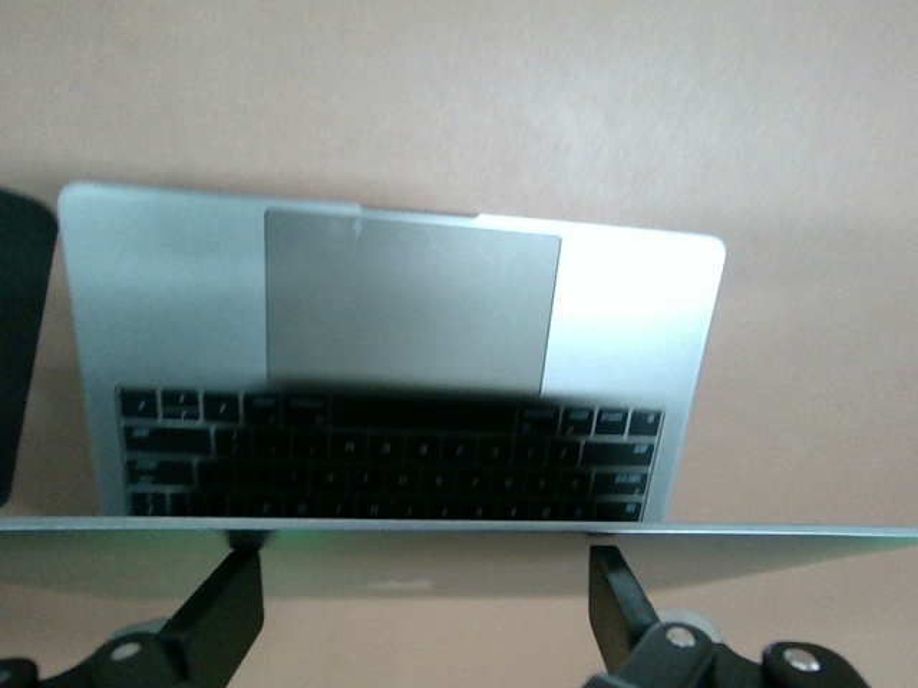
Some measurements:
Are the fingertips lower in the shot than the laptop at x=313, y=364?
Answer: yes
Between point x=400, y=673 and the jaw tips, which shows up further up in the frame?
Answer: the jaw tips
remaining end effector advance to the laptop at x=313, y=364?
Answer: around 10.8 centimetres
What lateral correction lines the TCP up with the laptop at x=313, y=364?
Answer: 6.2 centimetres left
